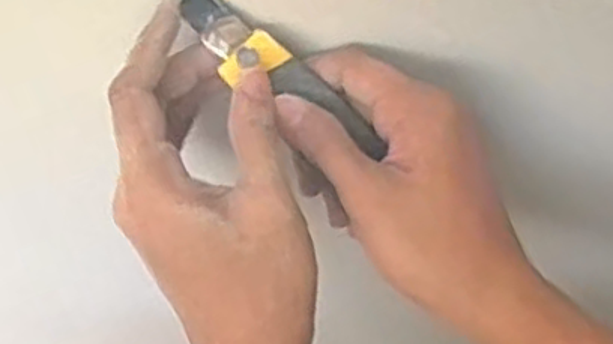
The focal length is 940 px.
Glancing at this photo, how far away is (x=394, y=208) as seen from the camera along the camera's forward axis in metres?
0.411

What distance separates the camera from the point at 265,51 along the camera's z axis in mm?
439

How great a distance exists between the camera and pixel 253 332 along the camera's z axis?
399mm

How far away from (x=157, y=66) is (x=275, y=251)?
9.8cm

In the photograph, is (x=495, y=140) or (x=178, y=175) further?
(x=495, y=140)

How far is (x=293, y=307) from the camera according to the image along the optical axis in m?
0.404

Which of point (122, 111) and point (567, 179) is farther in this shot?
point (567, 179)

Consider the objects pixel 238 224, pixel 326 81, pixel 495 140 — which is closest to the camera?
pixel 238 224

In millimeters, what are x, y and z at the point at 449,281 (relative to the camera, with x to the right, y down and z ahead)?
(62, 47, 410)

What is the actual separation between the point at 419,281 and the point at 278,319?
2.52 inches

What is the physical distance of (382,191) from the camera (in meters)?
0.412

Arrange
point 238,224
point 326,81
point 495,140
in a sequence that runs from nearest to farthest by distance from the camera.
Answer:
1. point 238,224
2. point 326,81
3. point 495,140

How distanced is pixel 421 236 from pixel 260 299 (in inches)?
2.95

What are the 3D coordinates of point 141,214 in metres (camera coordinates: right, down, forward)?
(-0.069, 0.018, 0.397)

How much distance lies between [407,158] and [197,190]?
0.094 m

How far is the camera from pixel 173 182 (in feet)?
1.303

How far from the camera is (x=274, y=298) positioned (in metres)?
0.402

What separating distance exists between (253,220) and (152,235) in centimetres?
4.3

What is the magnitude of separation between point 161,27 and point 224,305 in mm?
126

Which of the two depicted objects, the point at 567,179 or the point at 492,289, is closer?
the point at 492,289

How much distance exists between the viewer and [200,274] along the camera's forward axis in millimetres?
396

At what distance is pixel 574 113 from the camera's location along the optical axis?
0.509 meters

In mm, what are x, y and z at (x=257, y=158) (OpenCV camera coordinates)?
(-21, -6, 410)
